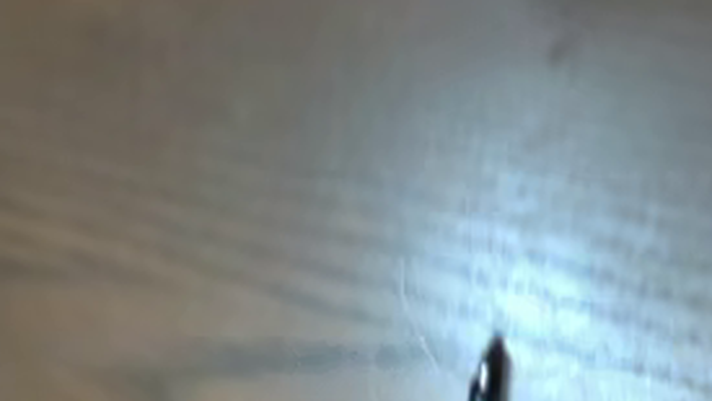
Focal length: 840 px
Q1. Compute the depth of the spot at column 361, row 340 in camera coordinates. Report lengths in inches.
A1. 8.6

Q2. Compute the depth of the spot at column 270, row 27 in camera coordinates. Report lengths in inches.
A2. 7.8

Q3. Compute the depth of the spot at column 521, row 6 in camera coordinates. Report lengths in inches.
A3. 6.9

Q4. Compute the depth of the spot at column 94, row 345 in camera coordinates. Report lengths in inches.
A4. 10.1

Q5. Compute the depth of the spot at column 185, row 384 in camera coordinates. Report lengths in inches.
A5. 9.8

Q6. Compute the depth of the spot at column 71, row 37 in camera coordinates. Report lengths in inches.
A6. 8.8

